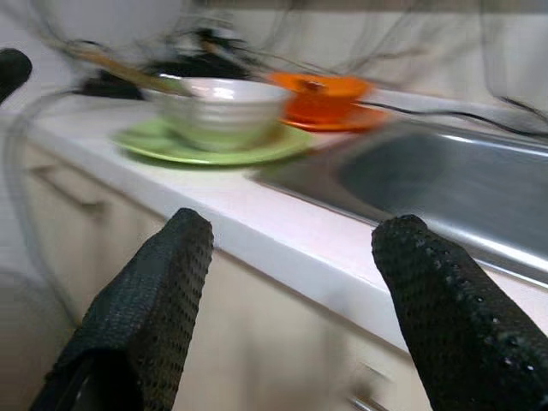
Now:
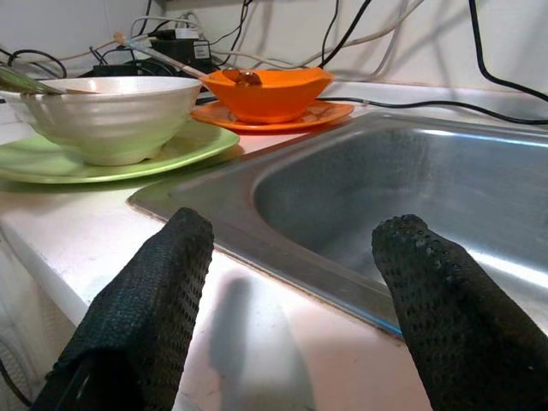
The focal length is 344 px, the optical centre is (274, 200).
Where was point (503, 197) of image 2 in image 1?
[504, 193]
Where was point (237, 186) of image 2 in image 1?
[323, 173]
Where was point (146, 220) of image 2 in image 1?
[274, 194]
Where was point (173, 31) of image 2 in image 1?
[210, 29]
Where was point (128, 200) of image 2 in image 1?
[250, 180]
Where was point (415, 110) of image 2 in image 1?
[432, 118]
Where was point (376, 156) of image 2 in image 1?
[404, 155]
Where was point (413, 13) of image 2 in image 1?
[437, 35]
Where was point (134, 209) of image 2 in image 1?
[259, 186]
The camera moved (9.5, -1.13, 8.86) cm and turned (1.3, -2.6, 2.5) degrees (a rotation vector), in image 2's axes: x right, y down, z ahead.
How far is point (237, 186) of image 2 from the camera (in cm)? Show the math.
Match in image 1: (323, 173)
Lens distortion: small
With the camera's turn undone = (323, 173) rotated by (-1.3, 2.6, -2.5) degrees = (338, 178)
Parallax in x = 338 - 237 = 101 px
Pixels from centre = 338 - 274 = 64 px
Depth = (focal length * move right - pixels from centre * move ahead) / parallax = (344 * 9.5 - 64 * 8.86) / 101 = (3268 - 567.04) / 101 = 2700.96 / 101 = 26.7 cm
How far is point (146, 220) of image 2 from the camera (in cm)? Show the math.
Match in image 1: (274, 194)
Lens distortion: small
With the camera's turn undone = (274, 194) rotated by (-1.3, 2.6, -2.5) degrees = (290, 201)
Parallax in x = 290 - 146 = 144 px
Pixels from centre = 290 - 274 = 16 px
Depth = (focal length * move right - pixels from centre * move ahead) / parallax = (344 * 9.5 - 16 * 8.86) / 144 = (3268 - 141.76) / 144 = 3126.24 / 144 = 21.7 cm
